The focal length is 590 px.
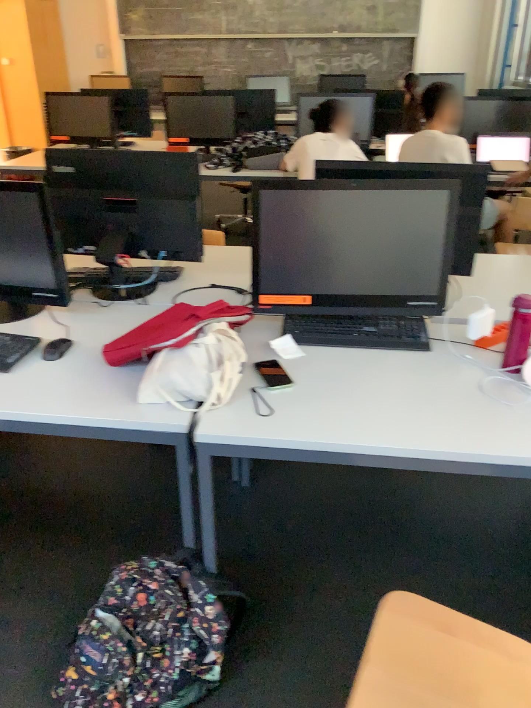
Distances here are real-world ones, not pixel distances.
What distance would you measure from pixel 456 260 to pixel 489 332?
0.41 m

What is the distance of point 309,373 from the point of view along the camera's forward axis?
1.63 metres

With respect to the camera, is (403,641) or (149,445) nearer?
(403,641)

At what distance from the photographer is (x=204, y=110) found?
4570mm

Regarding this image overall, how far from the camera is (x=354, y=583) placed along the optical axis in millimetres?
1870

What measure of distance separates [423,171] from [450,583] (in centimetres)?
130

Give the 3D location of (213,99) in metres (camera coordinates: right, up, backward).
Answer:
(-0.40, 1.91, -4.56)

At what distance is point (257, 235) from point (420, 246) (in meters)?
0.48

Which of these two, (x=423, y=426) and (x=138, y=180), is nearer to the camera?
(x=423, y=426)

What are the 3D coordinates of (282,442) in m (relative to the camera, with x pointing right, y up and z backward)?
(0.04, -0.22, -1.37)

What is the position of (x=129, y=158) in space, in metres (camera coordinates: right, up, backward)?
(-0.47, 0.67, -2.08)

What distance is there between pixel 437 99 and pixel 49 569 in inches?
126

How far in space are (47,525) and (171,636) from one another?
78 centimetres

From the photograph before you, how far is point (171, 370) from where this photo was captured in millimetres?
1479

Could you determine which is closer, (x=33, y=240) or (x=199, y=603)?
(x=199, y=603)

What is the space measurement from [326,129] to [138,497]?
2.66 metres

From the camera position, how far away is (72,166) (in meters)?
2.12

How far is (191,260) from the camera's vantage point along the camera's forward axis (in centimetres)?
222

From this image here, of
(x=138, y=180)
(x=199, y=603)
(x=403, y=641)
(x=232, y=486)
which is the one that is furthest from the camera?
(x=232, y=486)

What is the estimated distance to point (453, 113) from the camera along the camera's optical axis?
3738 mm

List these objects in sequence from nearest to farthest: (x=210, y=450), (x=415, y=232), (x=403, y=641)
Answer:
(x=403, y=641) < (x=210, y=450) < (x=415, y=232)

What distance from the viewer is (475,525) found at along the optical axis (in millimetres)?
2107

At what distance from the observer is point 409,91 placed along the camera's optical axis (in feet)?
11.8
